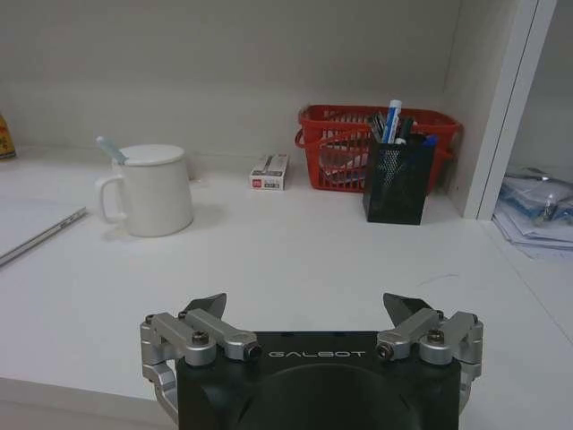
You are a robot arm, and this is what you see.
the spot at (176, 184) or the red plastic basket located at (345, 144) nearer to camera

The spot at (176, 184).

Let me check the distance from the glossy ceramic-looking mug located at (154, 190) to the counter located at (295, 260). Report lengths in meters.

0.185 meters.

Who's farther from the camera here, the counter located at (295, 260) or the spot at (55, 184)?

The spot at (55, 184).

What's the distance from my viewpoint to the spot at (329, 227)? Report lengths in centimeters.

47.1 centimeters.

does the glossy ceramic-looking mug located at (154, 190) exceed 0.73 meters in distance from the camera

No.

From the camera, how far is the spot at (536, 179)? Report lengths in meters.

0.474 meters.

